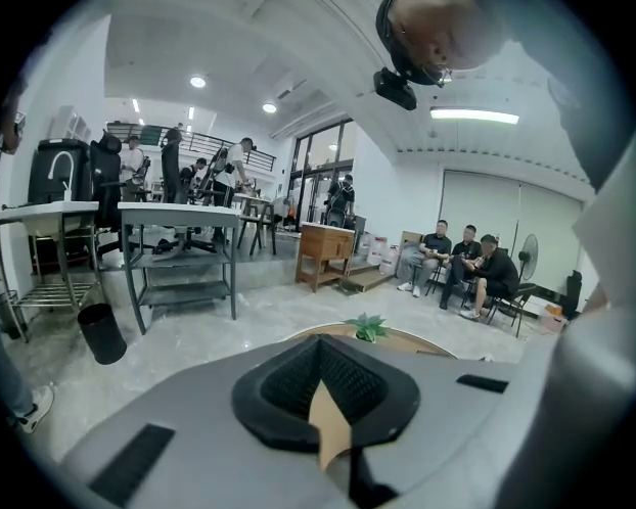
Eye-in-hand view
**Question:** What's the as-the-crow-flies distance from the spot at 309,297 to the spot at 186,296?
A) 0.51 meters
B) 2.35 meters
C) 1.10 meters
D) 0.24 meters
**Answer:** C

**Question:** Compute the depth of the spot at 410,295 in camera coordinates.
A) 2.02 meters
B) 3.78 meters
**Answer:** A

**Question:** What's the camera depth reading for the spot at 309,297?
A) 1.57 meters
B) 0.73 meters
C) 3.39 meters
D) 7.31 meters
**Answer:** A

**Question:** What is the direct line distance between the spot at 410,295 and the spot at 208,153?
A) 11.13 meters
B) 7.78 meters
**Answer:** B

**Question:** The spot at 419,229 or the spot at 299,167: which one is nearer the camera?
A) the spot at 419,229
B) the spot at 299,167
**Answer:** A

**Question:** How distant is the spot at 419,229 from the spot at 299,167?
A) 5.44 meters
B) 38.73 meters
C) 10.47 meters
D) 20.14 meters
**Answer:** A

